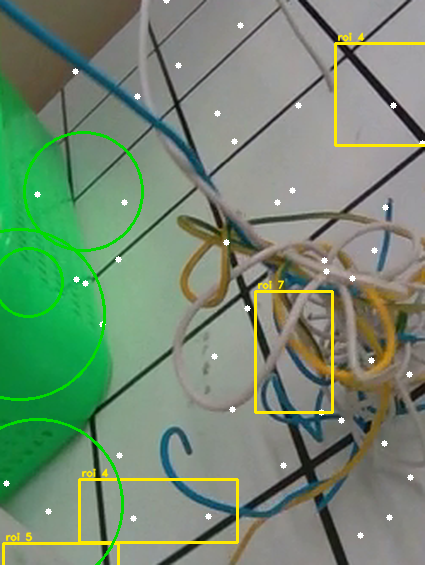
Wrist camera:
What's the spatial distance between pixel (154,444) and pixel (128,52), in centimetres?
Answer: 38.4
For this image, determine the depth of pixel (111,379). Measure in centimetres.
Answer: 34.0
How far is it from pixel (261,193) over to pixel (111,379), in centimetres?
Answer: 11.8
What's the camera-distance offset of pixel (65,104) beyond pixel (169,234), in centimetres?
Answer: 23.4
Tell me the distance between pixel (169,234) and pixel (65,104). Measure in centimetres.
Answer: 28.3
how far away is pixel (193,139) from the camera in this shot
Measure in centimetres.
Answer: 41.9
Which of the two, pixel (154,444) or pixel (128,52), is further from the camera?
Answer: pixel (128,52)
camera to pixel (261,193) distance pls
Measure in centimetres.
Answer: 33.9
